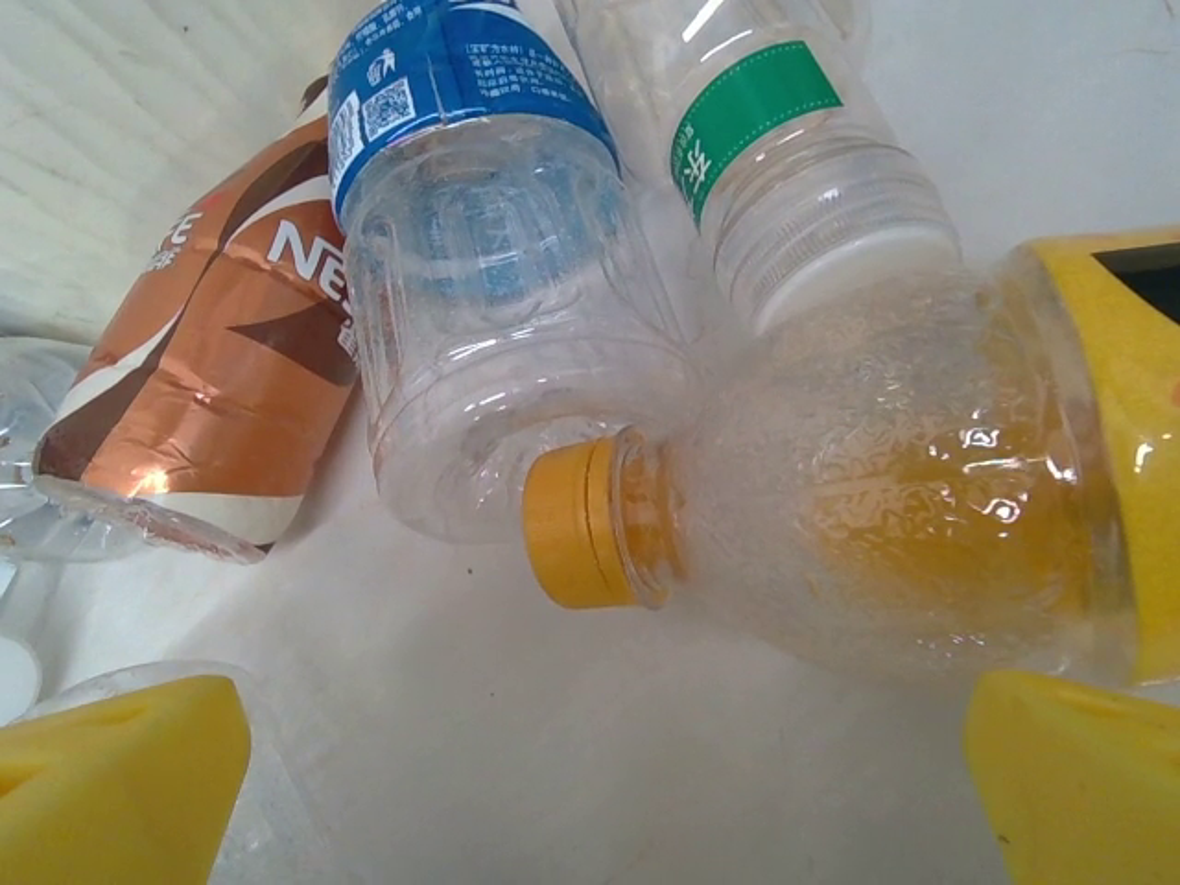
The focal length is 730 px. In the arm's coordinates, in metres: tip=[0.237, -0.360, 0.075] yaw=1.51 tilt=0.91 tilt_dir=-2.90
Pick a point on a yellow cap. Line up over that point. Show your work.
Yellow cap: pixel (576, 554)
Spot straight below the gripper: (709, 724)
Gap right in the picture: about -0.009 m
Gap up in the picture: about 0.026 m
Picture right, in the arm's axes = (cos(yaw), sin(yaw)) = (cos(1.51), sin(1.51)) = (0.061, 0.998)
Picture up, in the arm's axes = (-sin(yaw), cos(yaw)) = (-0.998, 0.061)
Move = gap right * picture right + gap up * picture up = -0.009 * (0.061, 0.998) + 0.026 * (-0.998, 0.061) = (-0.026, -0.007) m
Goal = tip + move = (0.237, -0.360) + (-0.026, -0.007) = (0.211, -0.367) m
Length of the move = sqrt((-0.026)^2 + (-0.007)^2) = 0.027 m
Lined up before moving (within 0.02 m)? 0.027 >= 0.02, so no
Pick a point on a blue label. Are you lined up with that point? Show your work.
Blue label: pixel (424, 63)
Spot straight below the gripper: (709, 724)
Gap right in the picture: about -0.036 m
Gap up in the picture: about 0.130 m
Picture right, in the arm's axes = (cos(yaw), sin(yaw)) = (cos(1.51), sin(1.51)) = (0.061, 0.998)
Picture up, in the arm's axes = (-sin(yaw), cos(yaw)) = (-0.998, 0.061)
Move = gap right * picture right + gap up * picture up = -0.036 * (0.061, 0.998) + 0.130 * (-0.998, 0.061) = (-0.132, -0.028) m
Goal = tip + move = (0.237, -0.360) + (-0.132, -0.028) = (0.105, -0.388) m
Length of the move = sqrt((-0.132)^2 + (-0.028)^2) = 0.135 m
Lined up (within 0.02 m)? 0.135 >= 0.02, so no
